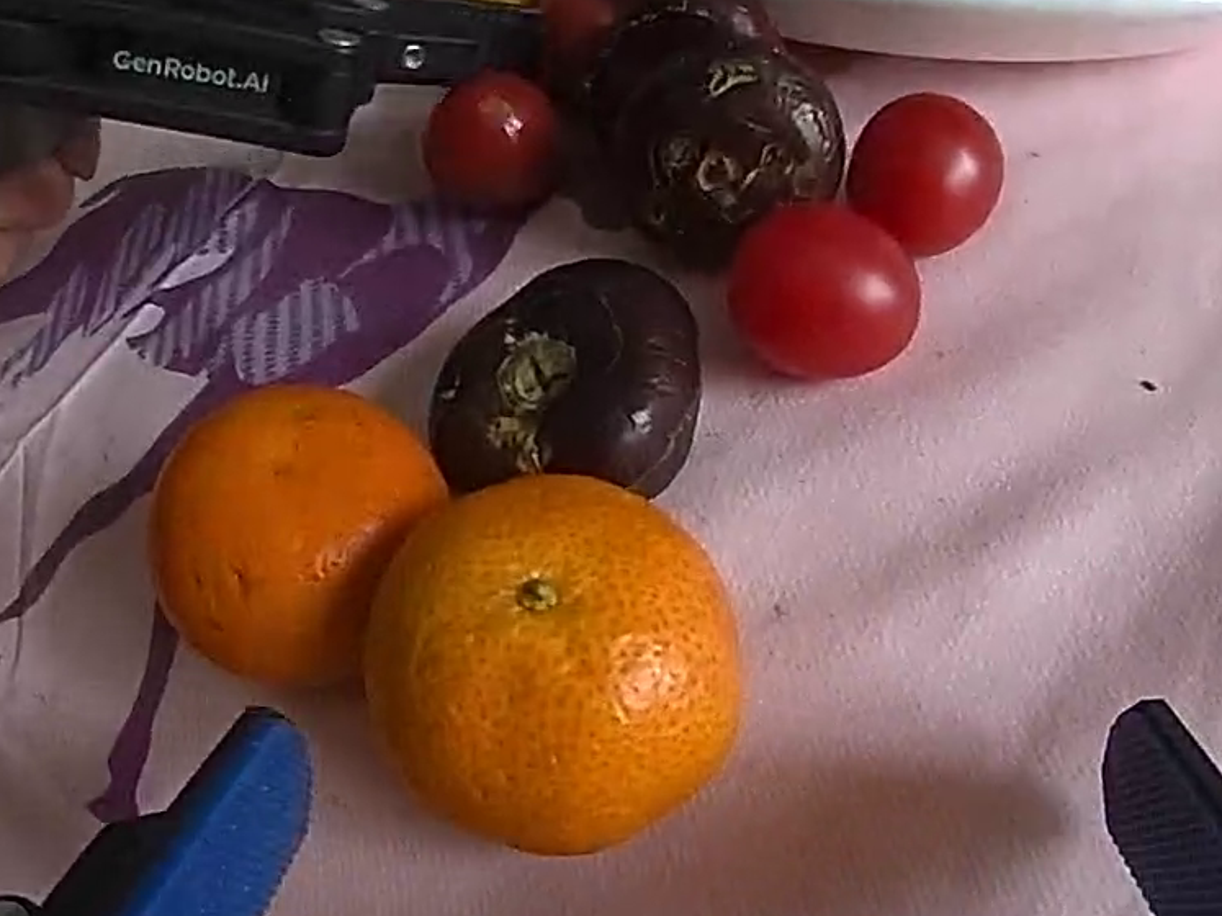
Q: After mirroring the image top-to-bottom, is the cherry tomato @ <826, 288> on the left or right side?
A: right
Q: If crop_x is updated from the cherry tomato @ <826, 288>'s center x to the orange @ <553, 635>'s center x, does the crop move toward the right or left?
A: left
